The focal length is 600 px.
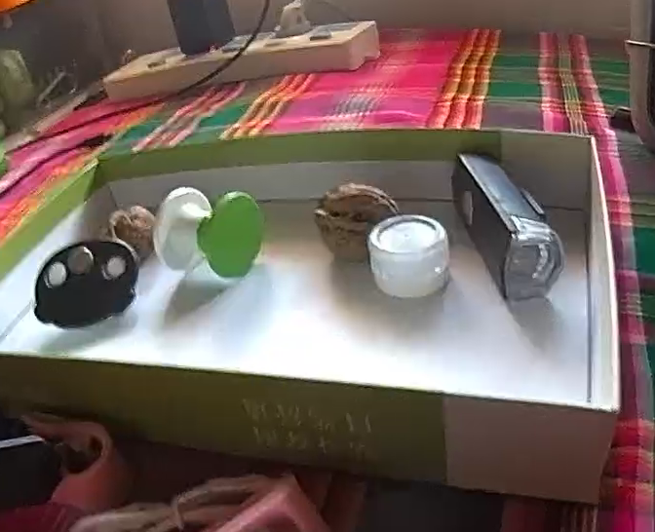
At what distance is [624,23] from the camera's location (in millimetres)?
496

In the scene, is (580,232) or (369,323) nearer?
(369,323)

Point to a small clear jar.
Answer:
[408,255]

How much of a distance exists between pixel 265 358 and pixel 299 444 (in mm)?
52

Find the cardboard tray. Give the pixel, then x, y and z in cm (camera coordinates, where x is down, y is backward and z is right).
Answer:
(517,456), at (4.2, -12.4, 4.3)

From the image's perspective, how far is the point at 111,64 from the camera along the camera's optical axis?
2.267ft

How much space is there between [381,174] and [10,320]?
174 millimetres

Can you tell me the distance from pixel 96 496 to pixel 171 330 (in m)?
0.078

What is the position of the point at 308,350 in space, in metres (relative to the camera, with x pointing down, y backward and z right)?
(0.027, -0.193, -0.006)

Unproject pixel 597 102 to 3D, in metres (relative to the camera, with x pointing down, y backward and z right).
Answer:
(-0.113, -0.349, 0.166)

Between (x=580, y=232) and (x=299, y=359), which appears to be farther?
(x=580, y=232)

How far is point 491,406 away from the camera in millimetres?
117

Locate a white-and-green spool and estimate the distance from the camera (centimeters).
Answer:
(211,240), 21.9 centimeters

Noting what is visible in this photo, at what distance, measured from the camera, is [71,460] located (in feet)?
0.516

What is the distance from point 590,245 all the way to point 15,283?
0.240m

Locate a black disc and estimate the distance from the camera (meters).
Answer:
(84, 282), 0.224 meters

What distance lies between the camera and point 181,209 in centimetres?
23.5

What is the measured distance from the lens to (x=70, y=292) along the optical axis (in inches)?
8.76

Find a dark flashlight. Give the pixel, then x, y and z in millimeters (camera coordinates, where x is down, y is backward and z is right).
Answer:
(506, 226), at (-14, -184, 55)

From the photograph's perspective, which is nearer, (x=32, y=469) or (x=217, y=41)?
(x=32, y=469)

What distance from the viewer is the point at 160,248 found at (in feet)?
0.758

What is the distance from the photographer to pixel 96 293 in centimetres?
22.3
